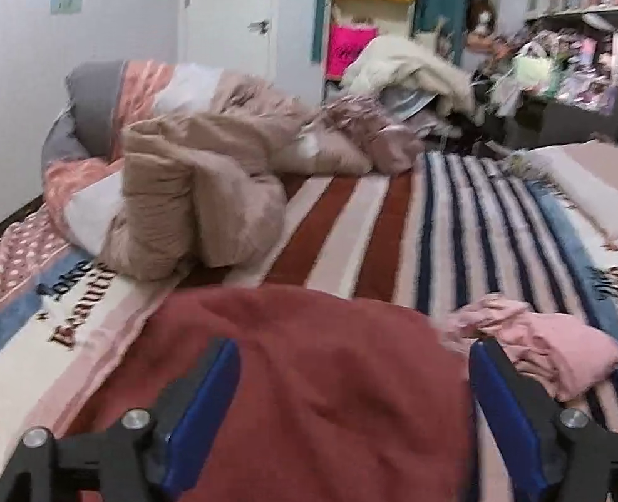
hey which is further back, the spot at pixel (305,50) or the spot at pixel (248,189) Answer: The spot at pixel (305,50) is the farther one.
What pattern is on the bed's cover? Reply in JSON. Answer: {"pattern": "stripes"}
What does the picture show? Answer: A gripper reaches over a bed with a dark red cloth, a crumpled pink cloth and piled bedding, in a cluttered bedroom.
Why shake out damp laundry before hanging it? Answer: Shaking it out loosens creases and helps it dry with fewer wrinkles.
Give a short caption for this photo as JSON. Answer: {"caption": "A gripper over a bed with rumpled clothes and bedding"}
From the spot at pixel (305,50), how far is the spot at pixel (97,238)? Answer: I'd say 271.5 centimetres.
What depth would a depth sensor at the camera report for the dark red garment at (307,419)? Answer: That's 16.2 centimetres.
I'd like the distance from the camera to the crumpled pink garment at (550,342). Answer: The depth is 44.3 centimetres.
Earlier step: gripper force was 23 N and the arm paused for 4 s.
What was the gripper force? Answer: The gripper force was 23 N.
